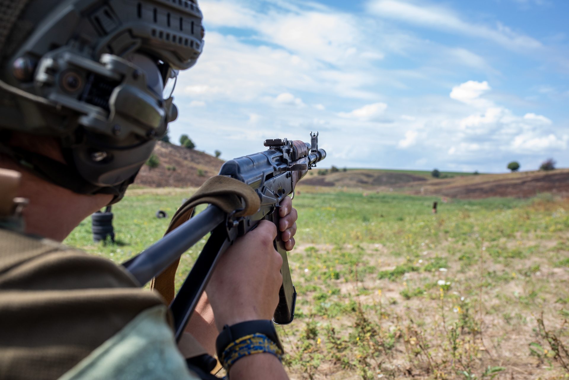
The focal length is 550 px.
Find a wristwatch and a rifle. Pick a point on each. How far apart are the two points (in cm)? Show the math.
Wristwatch: pixel (245, 331), depth ≈ 67.7 cm
Rifle: pixel (228, 228), depth ≈ 77.7 cm
Gap across the image ≈ 12.4 cm
Depth gap = 77.7 - 67.7 = 10.0 cm
Total distance = √(gap across the image² + depth gap²) = √(12.4² + 10.0²) = 15.9 cm
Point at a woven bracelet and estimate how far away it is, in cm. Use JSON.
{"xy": [249, 348], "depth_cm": 66.8}
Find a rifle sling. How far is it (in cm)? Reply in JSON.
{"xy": [217, 197], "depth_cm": 79.1}
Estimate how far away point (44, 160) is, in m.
0.616
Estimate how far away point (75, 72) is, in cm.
59.6
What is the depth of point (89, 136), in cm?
63.0
